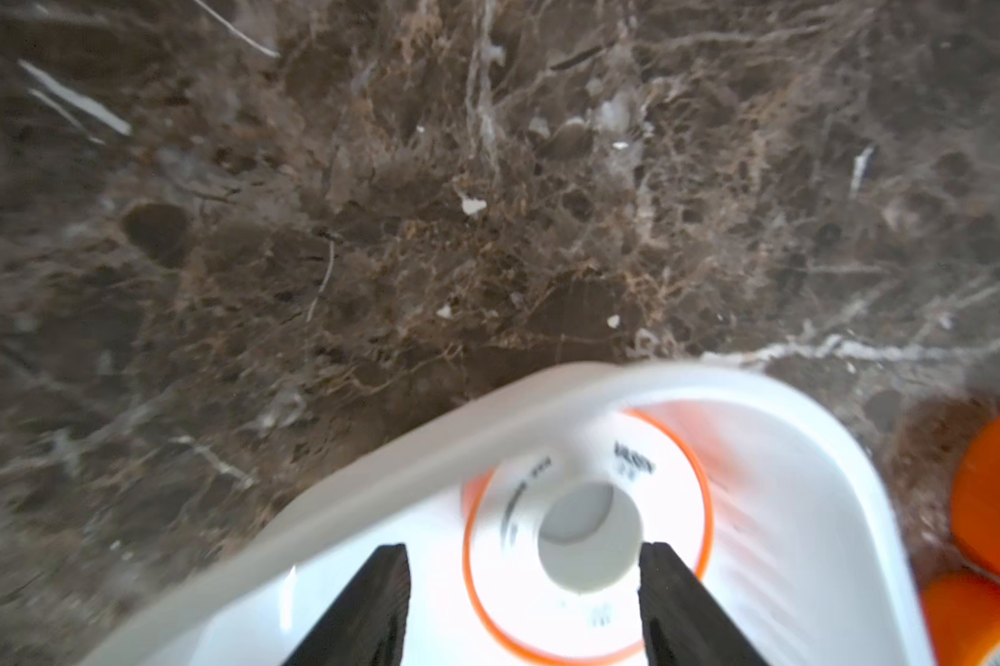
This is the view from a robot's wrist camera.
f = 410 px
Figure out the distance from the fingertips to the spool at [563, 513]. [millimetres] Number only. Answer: 26
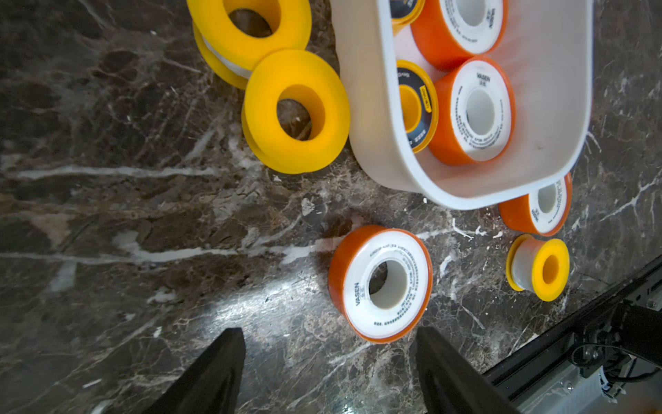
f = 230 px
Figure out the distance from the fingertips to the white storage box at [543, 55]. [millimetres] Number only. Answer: 229
